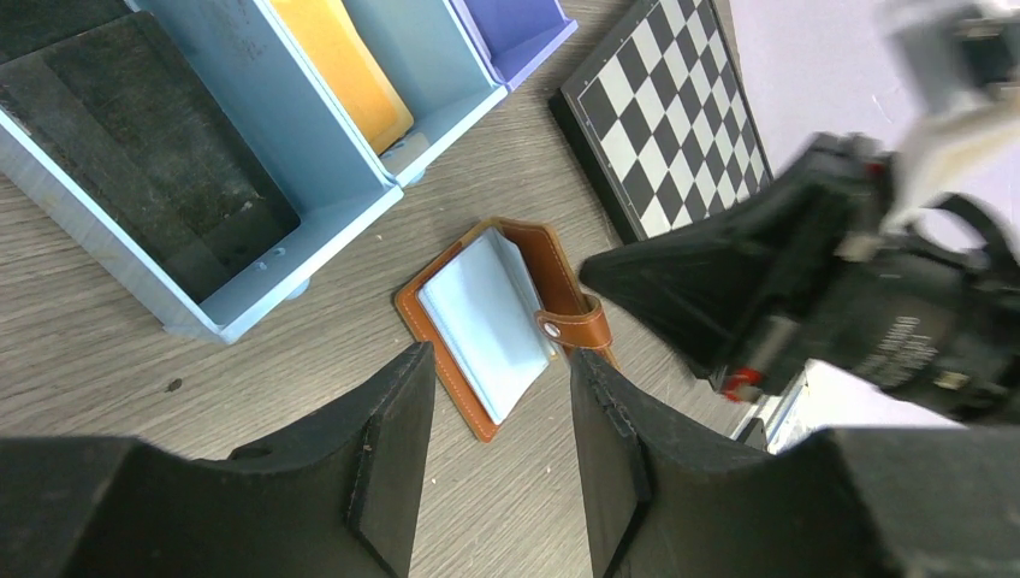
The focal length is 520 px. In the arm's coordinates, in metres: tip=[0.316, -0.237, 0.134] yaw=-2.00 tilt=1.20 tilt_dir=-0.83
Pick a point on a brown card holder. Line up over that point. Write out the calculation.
Brown card holder: at (571, 316)
Where the gripper would land: (312, 360)
Offset right in the picture ≈ 0.106 m
Offset up in the picture ≈ 0.023 m
Picture right, in the arm's axes = (cos(yaw), sin(yaw)) = (cos(-2.00), sin(-2.00)) = (-0.416, -0.909)
Picture up, in the arm's axes = (-sin(yaw), cos(yaw)) = (0.909, -0.416)
Move = offset right · picture right + offset up · picture up = 0.106 · (-0.416, -0.909) + 0.023 · (0.909, -0.416) = (-0.023, -0.106) m
New position = tip + move = (0.316, -0.237) + (-0.023, -0.106) = (0.293, -0.343) m
Distance to move = √((-0.023)² + (-0.106)²) = 0.108 m
Already lined up (within 0.02 m)? 0.108 ≥ 0.02, so no
